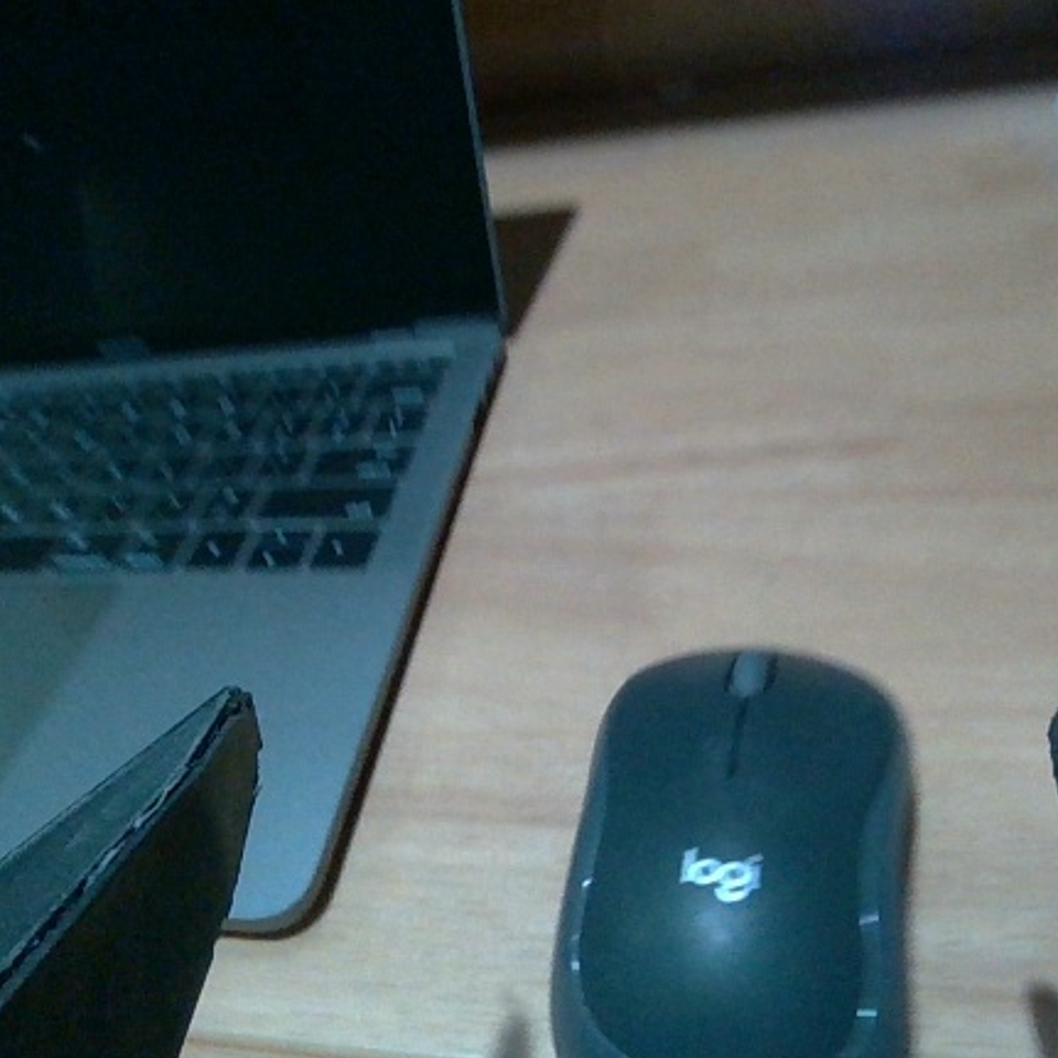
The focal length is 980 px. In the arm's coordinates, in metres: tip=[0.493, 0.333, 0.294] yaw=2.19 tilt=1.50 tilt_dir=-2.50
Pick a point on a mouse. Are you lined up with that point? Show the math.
Mouse: pixel (732, 872)
Going straight down, the gripper lands at: (715, 1047)
Error right in the image: about 0.006 m
Error up in the image: about 0.024 m
Image right, in the arm's axes = (cos(yaw), sin(yaw)) = (cos(2.19), sin(2.19)) = (-0.580, 0.814)
Image up, in the arm's axes = (-sin(yaw), cos(yaw)) = (-0.814, -0.580)
Move = error right * image right + error up * image up = 0.006 * (-0.580, 0.814) + 0.024 * (-0.814, -0.580) = (-0.023, -0.009) m
Goal = tip + move = (0.493, 0.333) + (-0.023, -0.009) = (0.470, 0.324) m
Distance to move = sqrt((-0.023)^2 + (-0.009)^2) = 0.025 m
Lined up (within 0.02 m)? 0.025 >= 0.02, so no
